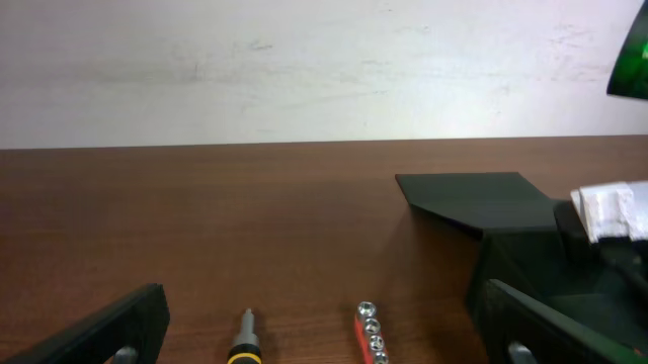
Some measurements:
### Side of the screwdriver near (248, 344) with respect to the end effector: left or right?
left

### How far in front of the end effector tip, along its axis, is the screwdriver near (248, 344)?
4 in

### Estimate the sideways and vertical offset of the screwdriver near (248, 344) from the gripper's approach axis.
left 2 in, then down 6 in

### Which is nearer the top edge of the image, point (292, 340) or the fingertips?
the fingertips

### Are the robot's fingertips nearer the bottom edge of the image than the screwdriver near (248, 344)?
no

